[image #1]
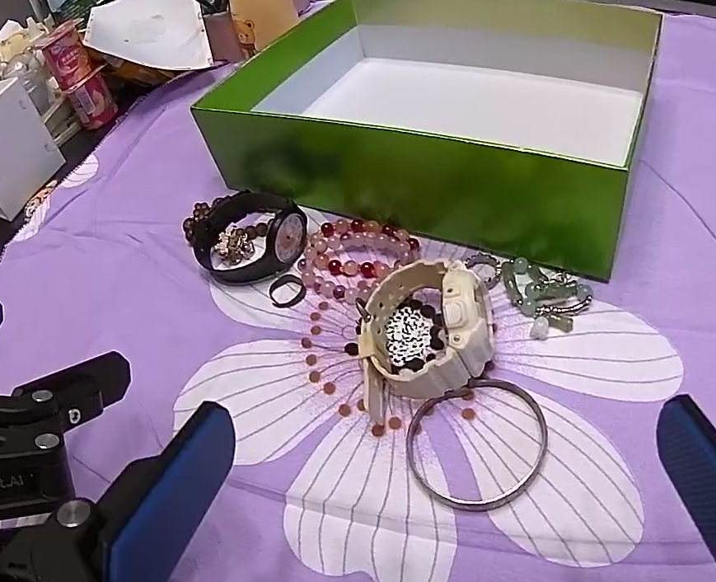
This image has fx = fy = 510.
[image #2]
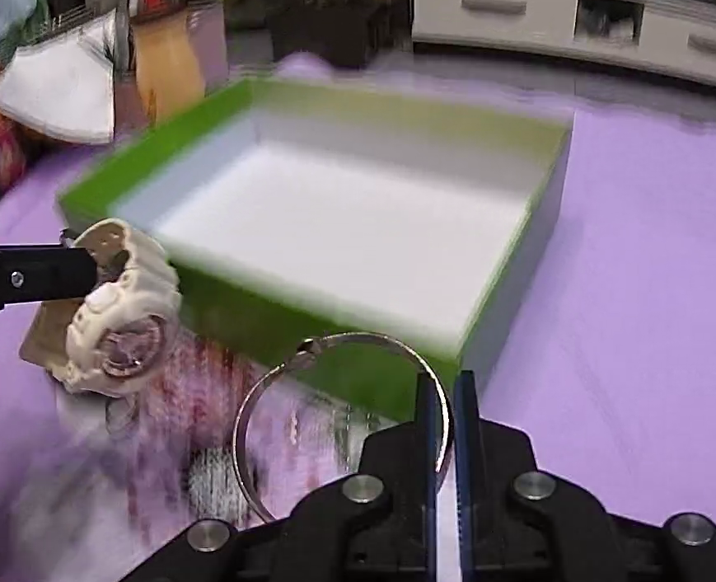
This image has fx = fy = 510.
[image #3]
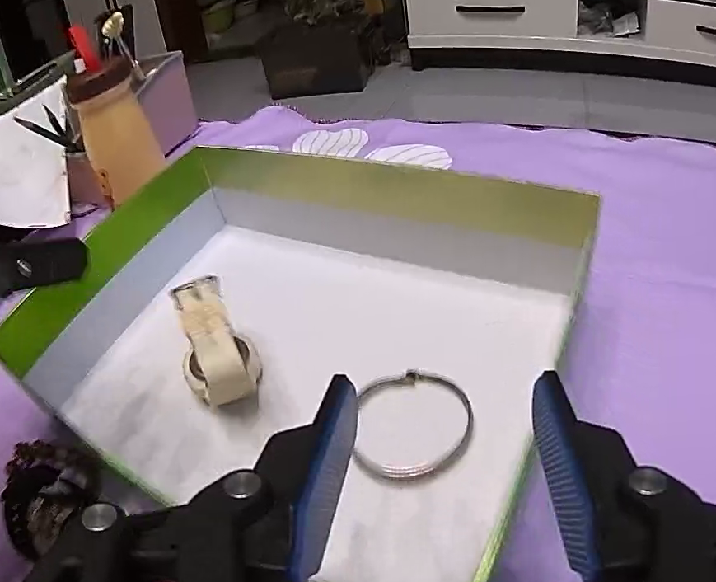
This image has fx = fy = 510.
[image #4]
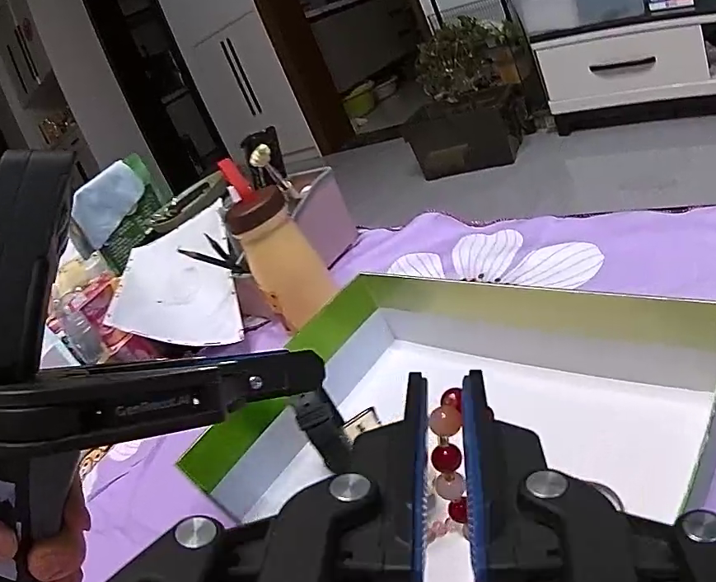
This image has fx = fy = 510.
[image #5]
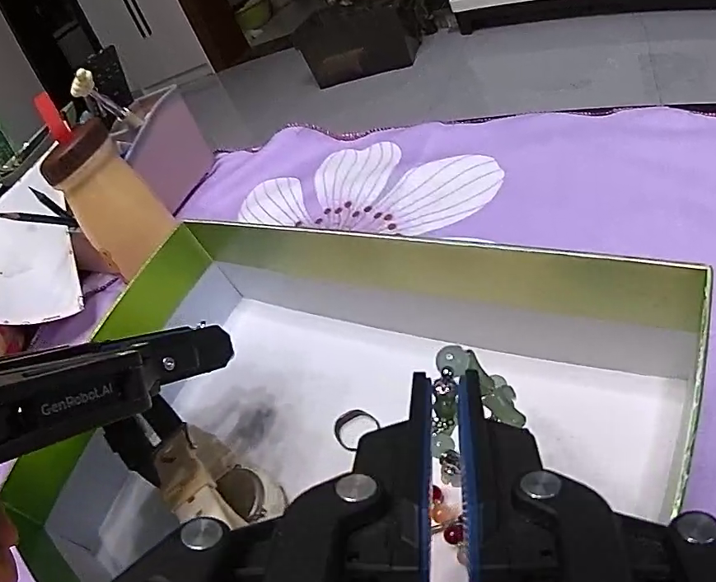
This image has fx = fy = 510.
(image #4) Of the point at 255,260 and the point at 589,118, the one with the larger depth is the point at 589,118.
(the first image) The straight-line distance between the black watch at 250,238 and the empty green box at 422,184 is 12.6 centimeters.
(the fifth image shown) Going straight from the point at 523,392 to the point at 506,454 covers 13.3 centimeters.
